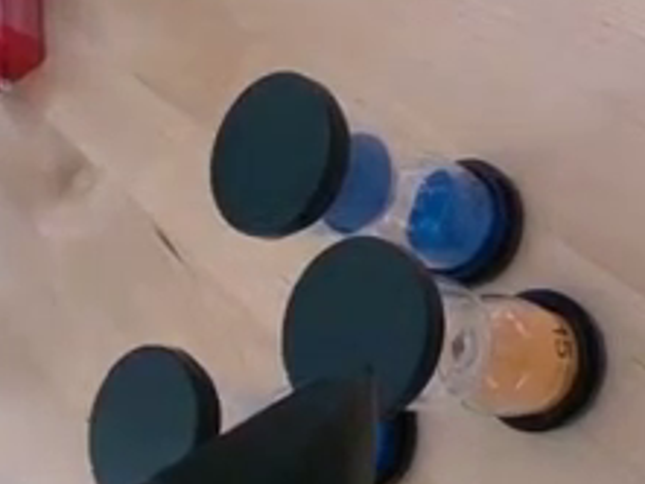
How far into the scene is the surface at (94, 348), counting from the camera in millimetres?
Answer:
466
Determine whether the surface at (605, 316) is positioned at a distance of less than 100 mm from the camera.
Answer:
no
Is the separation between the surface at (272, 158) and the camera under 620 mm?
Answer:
yes
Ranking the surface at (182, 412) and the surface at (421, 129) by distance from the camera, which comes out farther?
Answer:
surface at (421, 129)
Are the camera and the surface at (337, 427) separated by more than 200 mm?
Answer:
no
